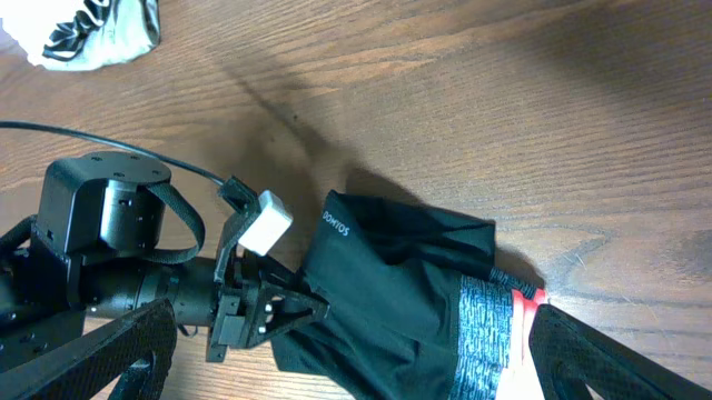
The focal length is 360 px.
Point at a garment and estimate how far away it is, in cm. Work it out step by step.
Location: (408, 342)
Edges: (302, 266), (509, 340)
Size in the image = sqrt((509 - 302)**2 + (340 - 266)**2) = 220 px
Real size ~ 17.9 cm
Distance = focal length * real size / size in the image = 360 * 17.9 / 220 = 29.3 cm
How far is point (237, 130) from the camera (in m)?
0.444
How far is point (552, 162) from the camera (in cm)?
29.9
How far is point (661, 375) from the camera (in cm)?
6.1
